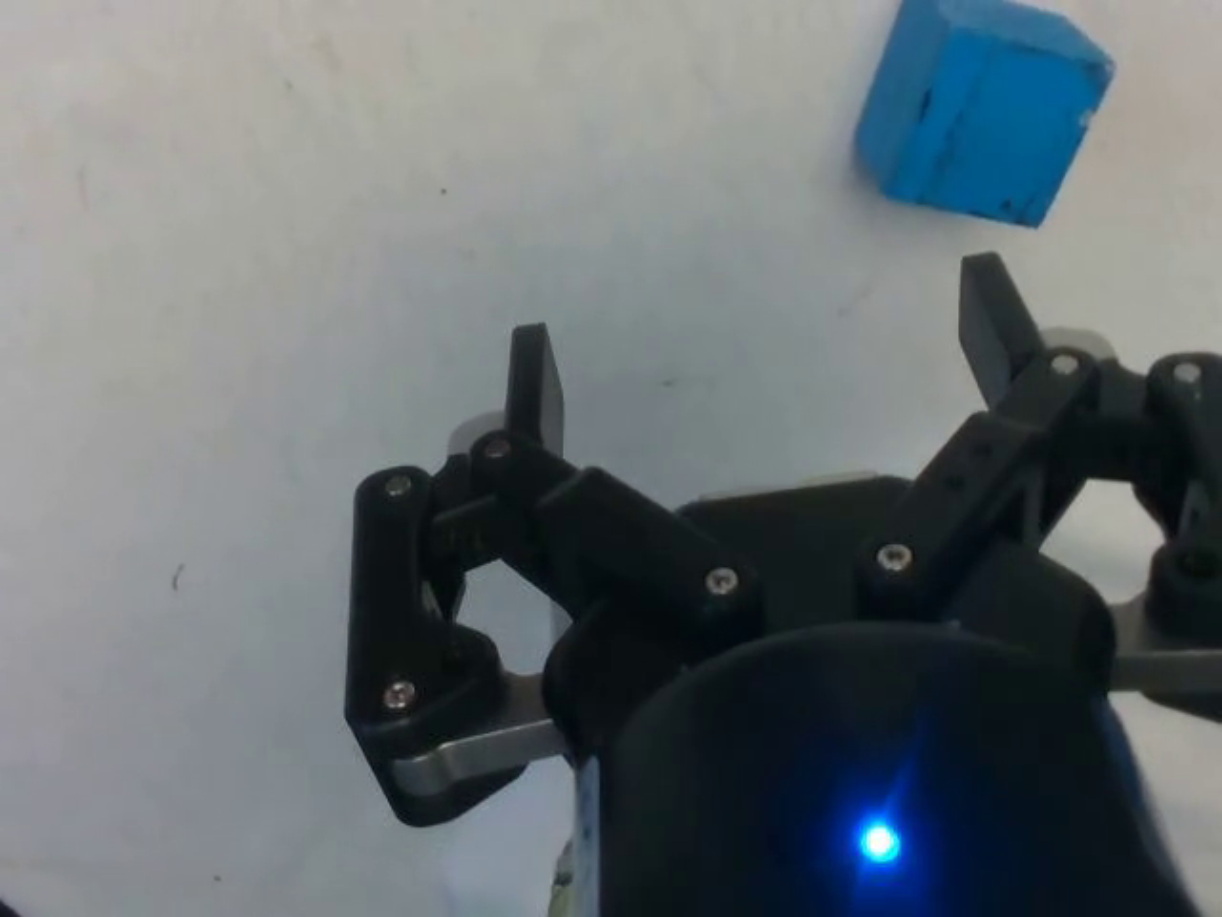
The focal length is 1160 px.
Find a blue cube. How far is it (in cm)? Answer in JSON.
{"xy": [986, 94], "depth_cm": 31.7}
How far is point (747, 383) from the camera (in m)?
0.430
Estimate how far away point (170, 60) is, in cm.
36.1
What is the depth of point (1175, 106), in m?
0.368
